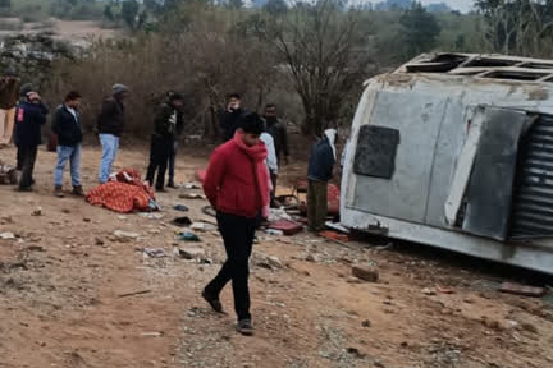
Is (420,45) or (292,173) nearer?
(292,173)

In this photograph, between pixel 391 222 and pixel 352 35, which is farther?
pixel 352 35

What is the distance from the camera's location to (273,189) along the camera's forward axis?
1207 cm

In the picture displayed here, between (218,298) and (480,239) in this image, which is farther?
(480,239)

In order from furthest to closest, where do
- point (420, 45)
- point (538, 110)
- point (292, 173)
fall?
point (420, 45) → point (292, 173) → point (538, 110)

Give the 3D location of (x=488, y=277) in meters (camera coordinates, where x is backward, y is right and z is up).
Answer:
(-9.45, 2.50, -1.11)

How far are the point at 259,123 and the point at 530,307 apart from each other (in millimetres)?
4004

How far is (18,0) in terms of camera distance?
64.8m

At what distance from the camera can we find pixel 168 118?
39.3 feet

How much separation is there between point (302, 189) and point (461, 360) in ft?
26.7

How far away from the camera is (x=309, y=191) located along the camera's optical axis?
1101cm

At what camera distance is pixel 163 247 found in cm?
871

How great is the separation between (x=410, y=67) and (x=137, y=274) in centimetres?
527

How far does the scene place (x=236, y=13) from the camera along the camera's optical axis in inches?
806

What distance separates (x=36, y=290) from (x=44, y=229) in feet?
7.83

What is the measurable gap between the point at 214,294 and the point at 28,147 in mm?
5745

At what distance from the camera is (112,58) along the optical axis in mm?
19252

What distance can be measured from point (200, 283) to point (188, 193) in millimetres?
5476

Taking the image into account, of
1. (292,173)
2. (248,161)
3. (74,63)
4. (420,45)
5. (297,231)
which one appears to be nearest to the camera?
(248,161)

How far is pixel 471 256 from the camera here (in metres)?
9.74

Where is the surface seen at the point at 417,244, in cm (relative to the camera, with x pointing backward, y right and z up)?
(-1047, 185, -79)

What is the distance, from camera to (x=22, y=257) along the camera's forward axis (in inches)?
298

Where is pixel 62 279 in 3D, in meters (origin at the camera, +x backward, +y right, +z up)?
(-7.02, -1.83, -0.81)
